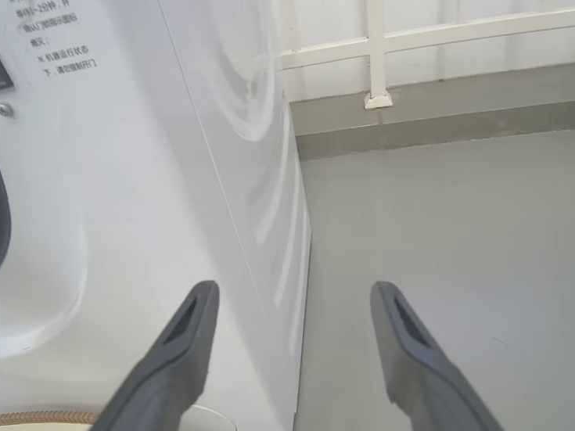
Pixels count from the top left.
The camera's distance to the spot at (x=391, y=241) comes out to 68.4 centimeters.
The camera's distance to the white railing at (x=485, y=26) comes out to 87.2 centimeters.
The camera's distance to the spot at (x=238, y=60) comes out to 33.6 centimeters.
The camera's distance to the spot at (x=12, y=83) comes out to 20.6 centimeters.
